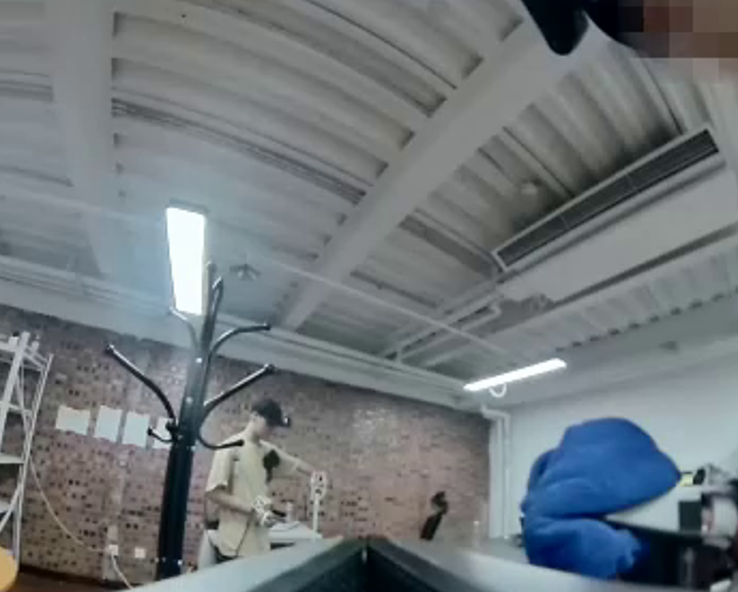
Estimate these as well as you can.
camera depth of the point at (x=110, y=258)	212.2cm
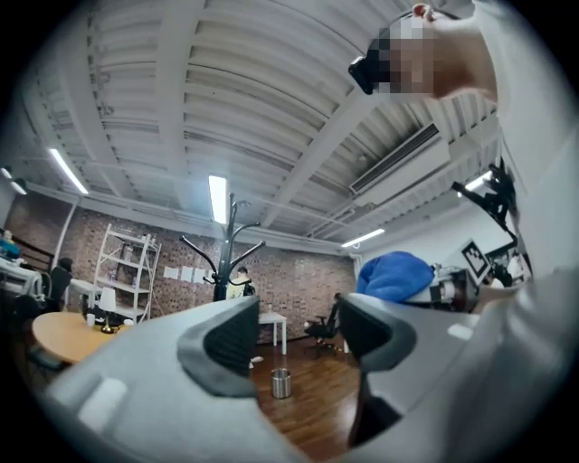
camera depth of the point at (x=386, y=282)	14.1cm
